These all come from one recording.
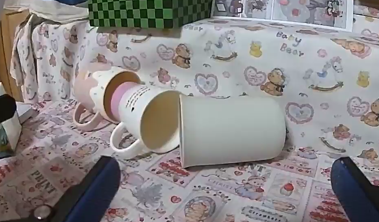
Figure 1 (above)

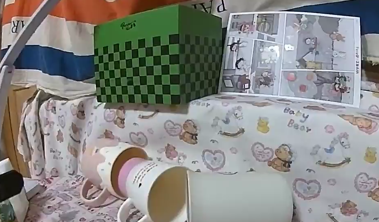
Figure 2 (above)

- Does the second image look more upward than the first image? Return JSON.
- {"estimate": "yes"}
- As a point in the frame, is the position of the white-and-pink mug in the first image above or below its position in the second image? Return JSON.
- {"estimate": "above"}
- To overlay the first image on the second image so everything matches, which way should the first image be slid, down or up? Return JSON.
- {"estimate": "down"}
